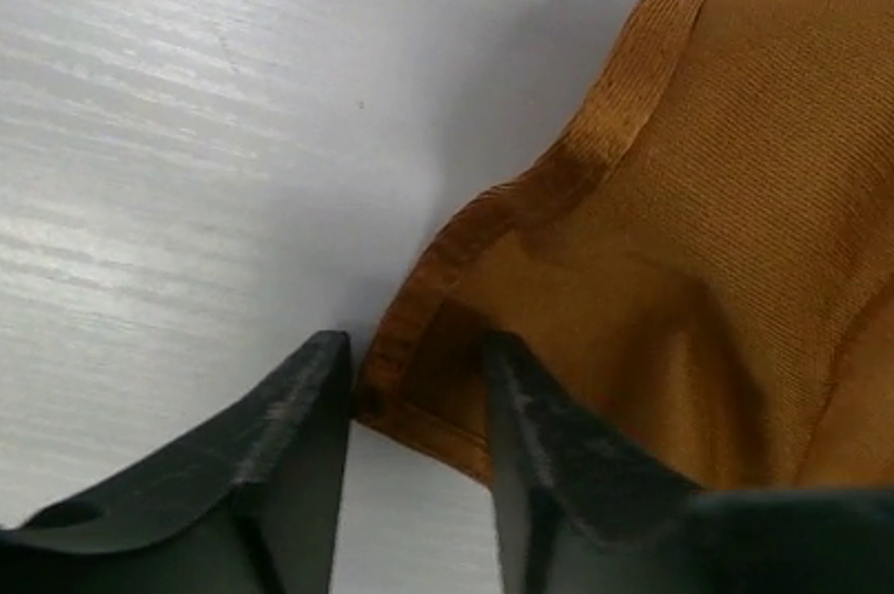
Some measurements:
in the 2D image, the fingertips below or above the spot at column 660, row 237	Below
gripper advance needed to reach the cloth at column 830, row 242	0.008 meters
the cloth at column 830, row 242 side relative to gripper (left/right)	Right
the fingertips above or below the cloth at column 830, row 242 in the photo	Below
